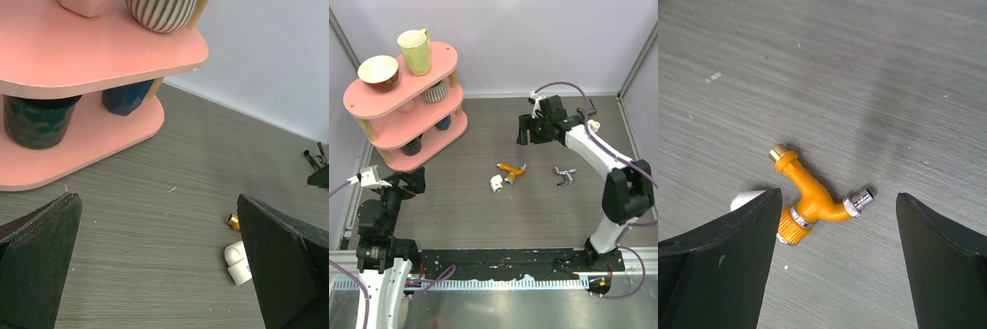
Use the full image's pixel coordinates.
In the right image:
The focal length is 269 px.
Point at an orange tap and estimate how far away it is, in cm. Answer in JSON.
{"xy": [812, 203], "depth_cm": 27.1}
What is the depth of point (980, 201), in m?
0.250
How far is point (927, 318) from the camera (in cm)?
9.3
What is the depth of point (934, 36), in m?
0.238
